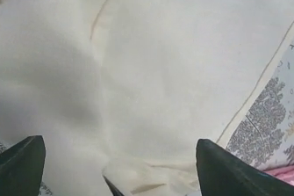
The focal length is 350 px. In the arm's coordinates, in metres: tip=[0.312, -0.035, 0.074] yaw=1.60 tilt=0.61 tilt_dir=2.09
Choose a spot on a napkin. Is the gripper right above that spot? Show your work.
Napkin: at (138, 38)
Where the gripper would land: (76, 98)
Gap right in the picture ≈ 0.046 m
Gap up in the picture ≈ 0.019 m
Picture right, in the arm's axes = (cos(yaw), sin(yaw)) = (cos(1.60), sin(1.60)) = (-0.029, 1.000)
Picture up, in the arm's axes = (-sin(yaw), cos(yaw)) = (-1.000, -0.029)
Move = gap right · picture right + gap up · picture up = 0.046 · (-0.029, 1.000) + 0.019 · (-1.000, -0.029) = (-0.020, 0.045) m
New position = tip + move = (0.312, -0.035) + (-0.020, 0.045) = (0.292, 0.010) m
Distance to move = √((-0.020)² + 0.045²) = 0.049 m
Lined up (within 0.02 m)? 0.049 ≥ 0.02, so no
